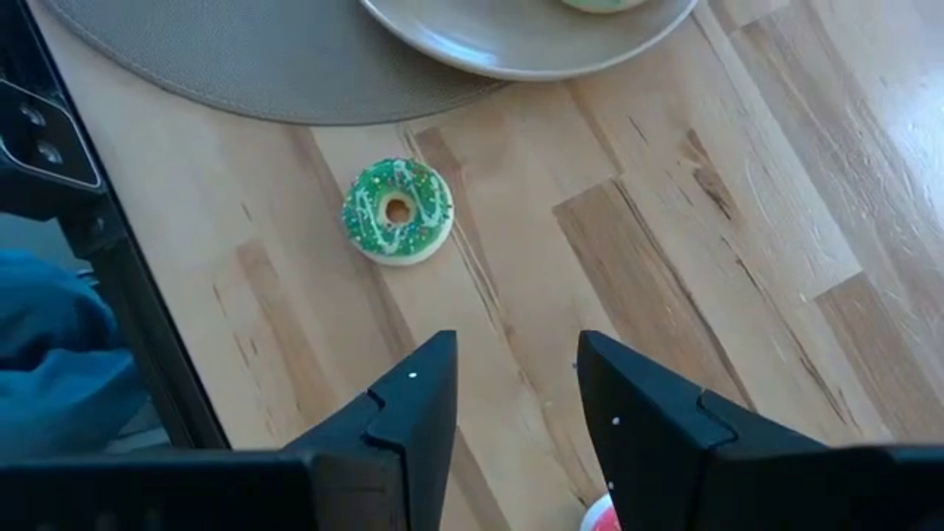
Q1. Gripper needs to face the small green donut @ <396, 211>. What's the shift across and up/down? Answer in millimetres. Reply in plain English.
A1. To aim the arm at the small green donut @ <396, 211>, jog it 49 millimeters to the left and 2 millimeters up.

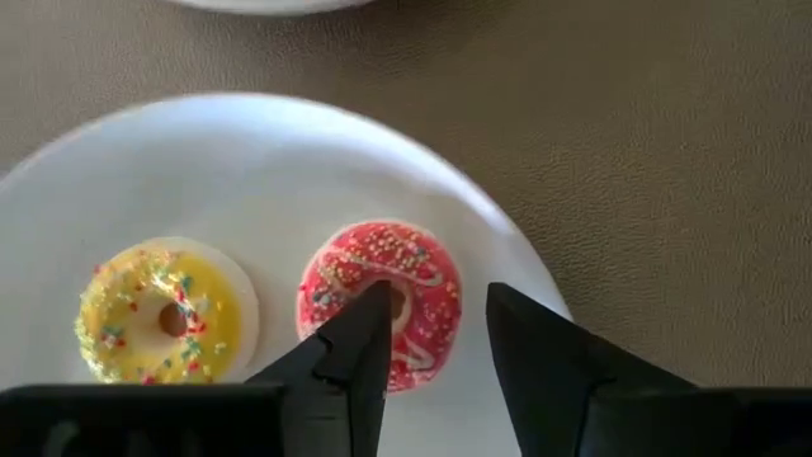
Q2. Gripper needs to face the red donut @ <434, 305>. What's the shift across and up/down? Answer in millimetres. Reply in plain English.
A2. To aim the arm at the red donut @ <434, 305>, jog it 3 millimeters to the left and 2 millimeters down.

